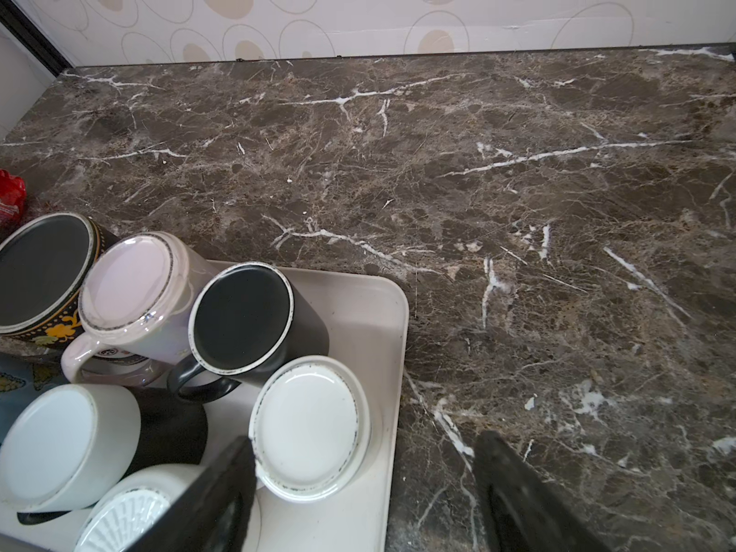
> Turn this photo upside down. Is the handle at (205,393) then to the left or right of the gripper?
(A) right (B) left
A
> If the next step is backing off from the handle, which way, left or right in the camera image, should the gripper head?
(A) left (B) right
B
